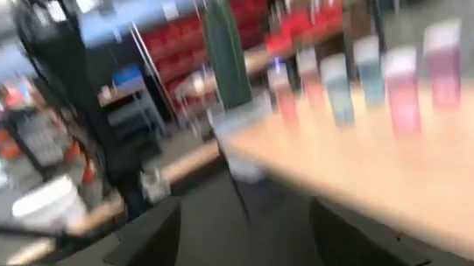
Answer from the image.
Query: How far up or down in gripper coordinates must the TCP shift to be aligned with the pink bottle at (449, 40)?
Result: 6.7 centimetres up.
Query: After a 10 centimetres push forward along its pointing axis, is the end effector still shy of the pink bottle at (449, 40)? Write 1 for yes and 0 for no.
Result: 1
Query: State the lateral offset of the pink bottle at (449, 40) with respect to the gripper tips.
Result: 20.0 centimetres right.
